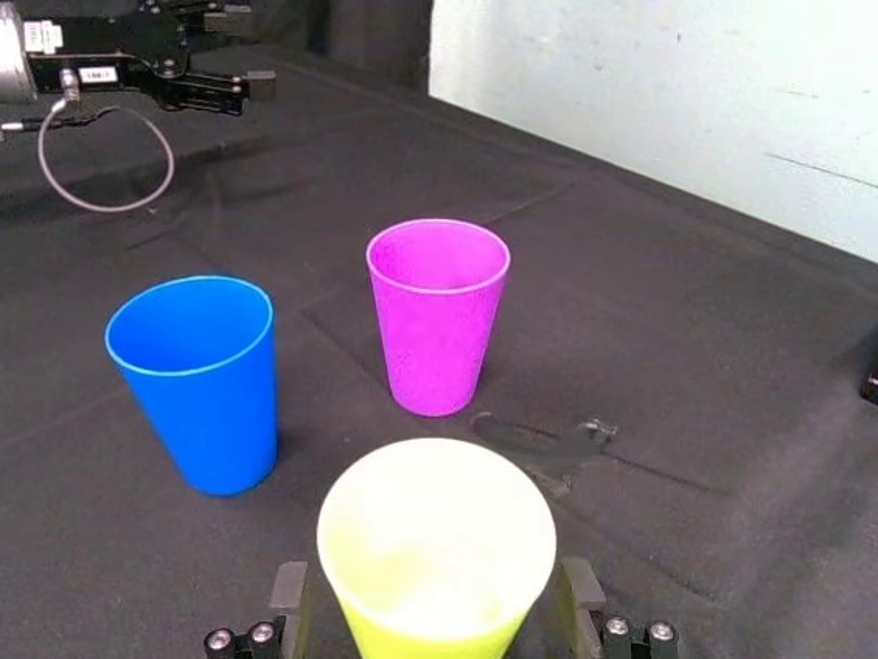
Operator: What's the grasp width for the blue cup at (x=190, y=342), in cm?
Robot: 5.5 centimeters
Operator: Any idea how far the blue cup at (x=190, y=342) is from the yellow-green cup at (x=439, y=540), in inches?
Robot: 6.0 inches
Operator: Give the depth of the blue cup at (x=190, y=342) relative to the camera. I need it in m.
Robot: 0.271 meters
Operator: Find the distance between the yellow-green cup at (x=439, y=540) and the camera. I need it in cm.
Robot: 18.2 centimeters
